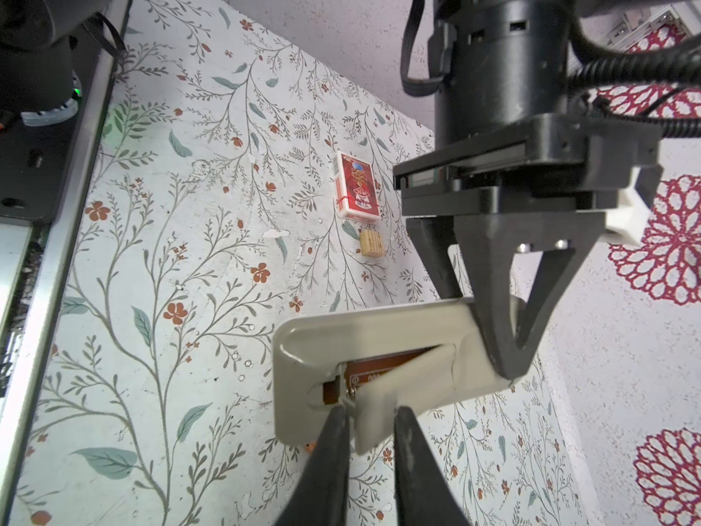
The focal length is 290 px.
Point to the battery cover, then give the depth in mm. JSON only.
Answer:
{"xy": [393, 391], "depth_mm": 112}

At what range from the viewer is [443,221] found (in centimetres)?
14.9

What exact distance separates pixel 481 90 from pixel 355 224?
0.949ft

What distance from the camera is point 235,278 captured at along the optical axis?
0.28m

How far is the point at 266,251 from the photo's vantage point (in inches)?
12.22

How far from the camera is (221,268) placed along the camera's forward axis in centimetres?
27.9

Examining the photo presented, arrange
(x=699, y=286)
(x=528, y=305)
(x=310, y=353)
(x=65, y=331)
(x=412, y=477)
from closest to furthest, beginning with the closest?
(x=412, y=477) → (x=310, y=353) → (x=528, y=305) → (x=65, y=331) → (x=699, y=286)

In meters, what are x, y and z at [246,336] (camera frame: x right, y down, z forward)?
(-0.091, 0.061, 0.273)

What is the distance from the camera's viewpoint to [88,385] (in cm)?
20.7

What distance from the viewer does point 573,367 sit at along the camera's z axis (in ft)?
1.89

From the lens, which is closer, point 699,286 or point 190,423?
point 190,423

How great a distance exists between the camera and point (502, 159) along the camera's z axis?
0.10m

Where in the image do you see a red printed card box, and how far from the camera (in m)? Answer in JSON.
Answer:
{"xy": [356, 189], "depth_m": 0.395}

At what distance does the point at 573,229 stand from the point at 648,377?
23.66 inches

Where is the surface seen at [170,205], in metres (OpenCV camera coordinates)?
(-0.158, -0.048, 0.272)

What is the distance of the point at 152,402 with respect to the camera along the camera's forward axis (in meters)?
0.22

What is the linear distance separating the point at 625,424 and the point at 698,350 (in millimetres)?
170

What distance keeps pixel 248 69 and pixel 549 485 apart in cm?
73.5

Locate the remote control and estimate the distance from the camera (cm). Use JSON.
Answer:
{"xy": [365, 351], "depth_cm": 11.4}

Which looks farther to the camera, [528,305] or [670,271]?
[670,271]

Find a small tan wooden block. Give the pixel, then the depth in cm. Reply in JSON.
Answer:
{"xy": [373, 243], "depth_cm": 38.9}
